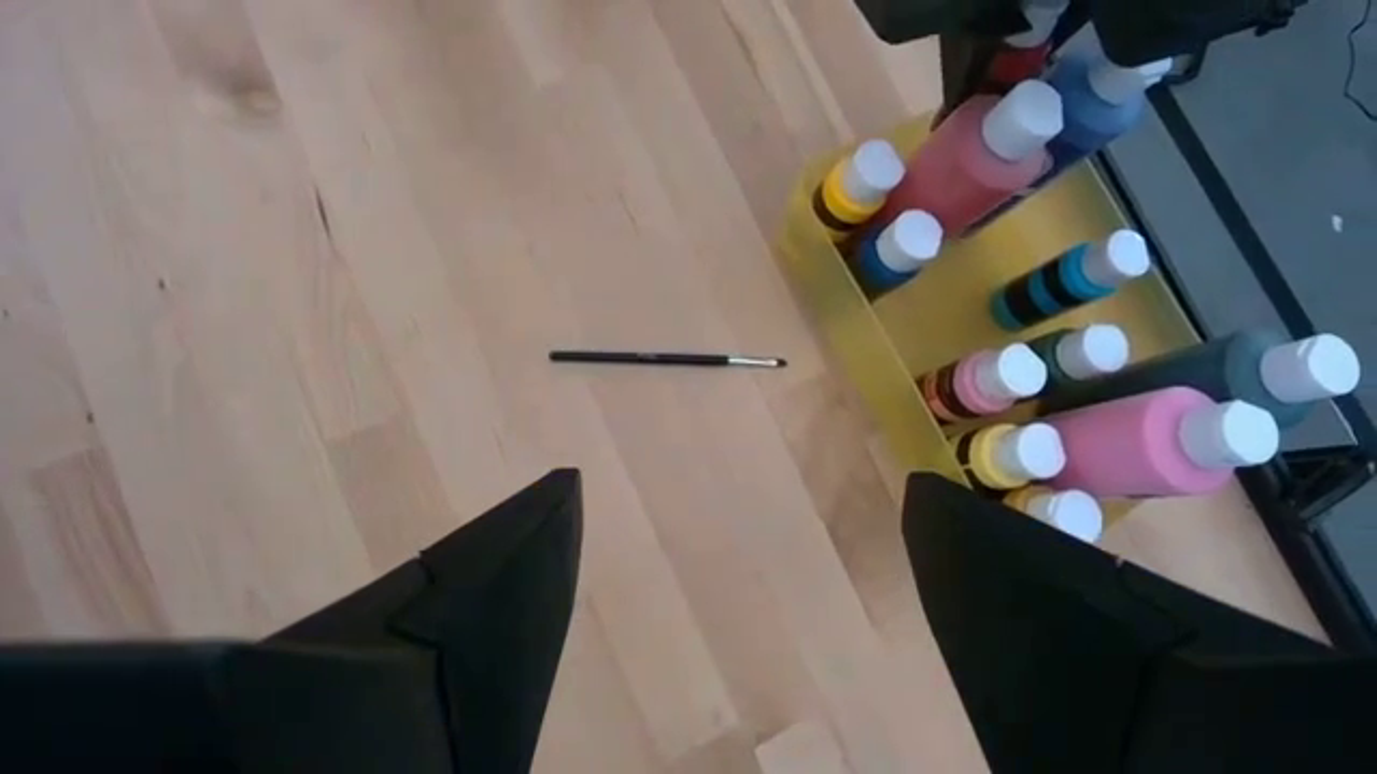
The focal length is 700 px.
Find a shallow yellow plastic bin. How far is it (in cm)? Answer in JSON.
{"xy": [1016, 246], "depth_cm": 48.0}
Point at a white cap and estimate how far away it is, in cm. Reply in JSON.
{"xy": [1313, 368], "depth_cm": 30.4}
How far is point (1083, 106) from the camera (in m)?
0.341
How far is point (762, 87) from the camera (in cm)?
46.8
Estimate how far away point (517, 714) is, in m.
0.078
